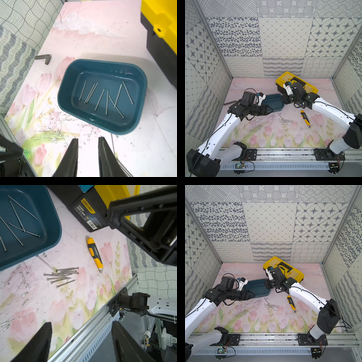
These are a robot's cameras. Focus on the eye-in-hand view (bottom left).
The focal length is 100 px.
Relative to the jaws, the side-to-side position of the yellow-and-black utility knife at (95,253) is 57 mm to the right.
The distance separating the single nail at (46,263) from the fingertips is 225 mm.
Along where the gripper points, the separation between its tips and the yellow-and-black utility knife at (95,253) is 331 mm.
